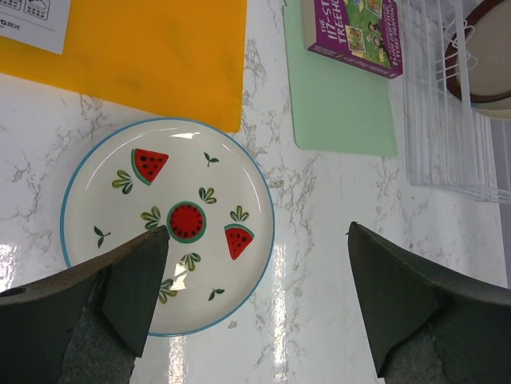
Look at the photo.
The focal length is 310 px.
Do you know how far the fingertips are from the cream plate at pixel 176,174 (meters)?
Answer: 0.188 m.
